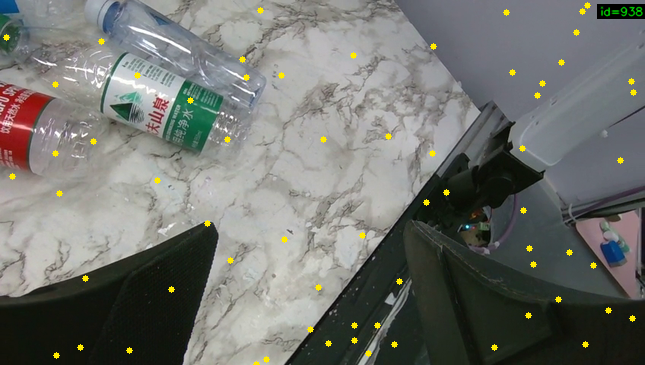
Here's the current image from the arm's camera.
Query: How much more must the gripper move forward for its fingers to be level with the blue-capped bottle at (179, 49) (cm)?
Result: The blue-capped bottle at (179, 49): 25.5 cm.
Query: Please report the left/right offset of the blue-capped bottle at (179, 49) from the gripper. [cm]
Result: About 14.6 cm to the left.
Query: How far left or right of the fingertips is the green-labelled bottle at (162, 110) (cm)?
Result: 13.7 cm to the left.
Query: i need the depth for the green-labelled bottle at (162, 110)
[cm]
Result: I'd estimate 29.3 cm.
